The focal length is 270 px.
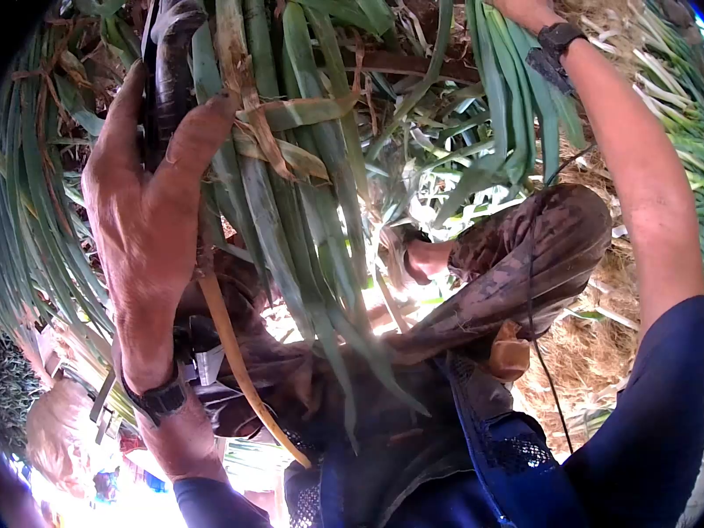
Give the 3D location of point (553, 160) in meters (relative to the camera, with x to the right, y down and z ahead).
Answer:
(0.288, -0.153, 0.288)

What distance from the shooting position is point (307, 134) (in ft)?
0.839

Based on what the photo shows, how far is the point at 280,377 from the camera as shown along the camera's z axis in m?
0.281

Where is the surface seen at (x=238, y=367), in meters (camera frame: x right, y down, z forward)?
(-0.088, 0.079, 0.183)

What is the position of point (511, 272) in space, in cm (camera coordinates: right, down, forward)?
(22.4, 1.1, 33.4)

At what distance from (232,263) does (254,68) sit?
29.7 cm

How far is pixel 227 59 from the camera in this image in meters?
0.201

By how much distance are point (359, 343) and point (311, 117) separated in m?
0.253

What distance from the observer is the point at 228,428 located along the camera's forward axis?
0.264 m

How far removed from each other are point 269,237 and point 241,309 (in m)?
0.129

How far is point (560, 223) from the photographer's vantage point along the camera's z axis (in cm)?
29.5

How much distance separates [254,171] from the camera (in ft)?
0.824

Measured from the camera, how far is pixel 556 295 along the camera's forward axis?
0.311m

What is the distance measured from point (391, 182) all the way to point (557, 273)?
40.2 cm

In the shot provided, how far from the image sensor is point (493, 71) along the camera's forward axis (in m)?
0.278

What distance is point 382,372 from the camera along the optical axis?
0.294 m
